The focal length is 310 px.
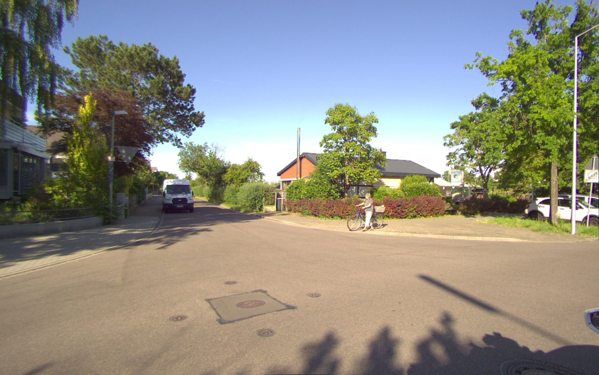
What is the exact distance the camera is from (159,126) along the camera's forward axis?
25374mm

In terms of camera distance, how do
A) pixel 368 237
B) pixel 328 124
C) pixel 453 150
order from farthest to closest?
pixel 453 150 → pixel 328 124 → pixel 368 237

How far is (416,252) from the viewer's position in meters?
8.15

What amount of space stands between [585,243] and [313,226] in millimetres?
9912

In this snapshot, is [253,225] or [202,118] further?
[202,118]

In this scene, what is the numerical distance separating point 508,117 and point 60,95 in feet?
68.8

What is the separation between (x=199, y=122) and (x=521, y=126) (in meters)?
25.6

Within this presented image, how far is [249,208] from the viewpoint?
24.3m

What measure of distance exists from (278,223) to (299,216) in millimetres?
3780

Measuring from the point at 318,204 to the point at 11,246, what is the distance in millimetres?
13437

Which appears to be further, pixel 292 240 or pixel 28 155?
pixel 28 155

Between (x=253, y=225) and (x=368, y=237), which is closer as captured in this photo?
(x=368, y=237)

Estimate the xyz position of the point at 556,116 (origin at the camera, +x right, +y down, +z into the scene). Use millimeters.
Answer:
(10408, -2885, 12547)

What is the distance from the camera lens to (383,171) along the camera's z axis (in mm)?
27056

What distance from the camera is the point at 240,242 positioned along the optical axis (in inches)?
348

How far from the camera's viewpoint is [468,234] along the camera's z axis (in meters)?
11.7

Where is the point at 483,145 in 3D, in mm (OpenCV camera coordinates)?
(8931, -2094, 15069)

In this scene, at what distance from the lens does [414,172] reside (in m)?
26.2

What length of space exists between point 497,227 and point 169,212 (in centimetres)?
1930

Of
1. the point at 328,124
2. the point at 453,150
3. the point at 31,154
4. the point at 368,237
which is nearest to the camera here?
the point at 368,237

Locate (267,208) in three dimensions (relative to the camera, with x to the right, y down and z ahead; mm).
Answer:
(-2757, 1411, 24506)

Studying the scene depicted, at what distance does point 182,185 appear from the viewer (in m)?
24.0

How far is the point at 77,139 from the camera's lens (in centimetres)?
1374
